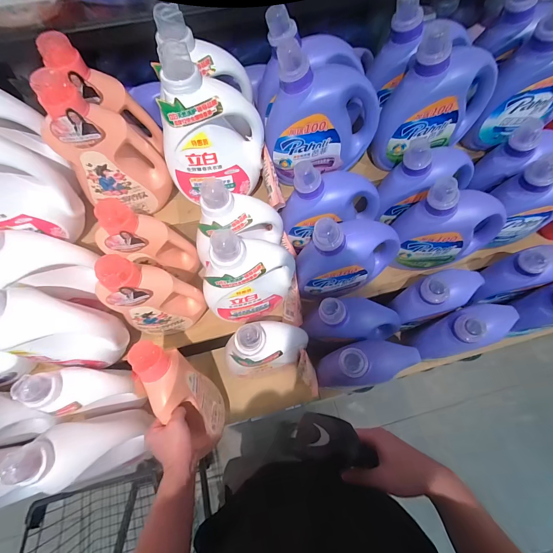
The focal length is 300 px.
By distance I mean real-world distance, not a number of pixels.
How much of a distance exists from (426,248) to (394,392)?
42.69 inches

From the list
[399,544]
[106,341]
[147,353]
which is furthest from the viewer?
[106,341]

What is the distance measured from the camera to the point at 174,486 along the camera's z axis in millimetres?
461

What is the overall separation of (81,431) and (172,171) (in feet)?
1.811

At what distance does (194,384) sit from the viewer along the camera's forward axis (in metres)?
0.625

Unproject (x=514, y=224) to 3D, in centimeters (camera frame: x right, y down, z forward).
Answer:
(58.1, -12.8, 72.3)

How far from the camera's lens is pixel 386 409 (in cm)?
154.3

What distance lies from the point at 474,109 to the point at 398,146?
0.638ft

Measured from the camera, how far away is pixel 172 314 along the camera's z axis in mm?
654

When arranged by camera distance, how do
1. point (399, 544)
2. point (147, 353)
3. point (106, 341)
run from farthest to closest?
point (106, 341)
point (147, 353)
point (399, 544)

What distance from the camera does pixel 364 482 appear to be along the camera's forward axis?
42.8 cm

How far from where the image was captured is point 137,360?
0.542 meters

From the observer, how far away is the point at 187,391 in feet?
1.916

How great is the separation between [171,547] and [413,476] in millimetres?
352

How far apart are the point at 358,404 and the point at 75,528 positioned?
121.0cm

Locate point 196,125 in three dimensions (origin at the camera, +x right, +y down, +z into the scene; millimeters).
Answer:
(-141, -265, 518)

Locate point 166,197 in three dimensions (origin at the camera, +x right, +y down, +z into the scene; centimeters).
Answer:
(-25.6, -18.4, 68.6)

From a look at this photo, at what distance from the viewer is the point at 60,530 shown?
81.5 cm

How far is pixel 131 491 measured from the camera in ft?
3.428

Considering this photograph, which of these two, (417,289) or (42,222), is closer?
(42,222)

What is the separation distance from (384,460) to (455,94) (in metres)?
0.678

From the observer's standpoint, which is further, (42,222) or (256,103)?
(256,103)

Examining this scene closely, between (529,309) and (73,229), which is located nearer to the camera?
(73,229)
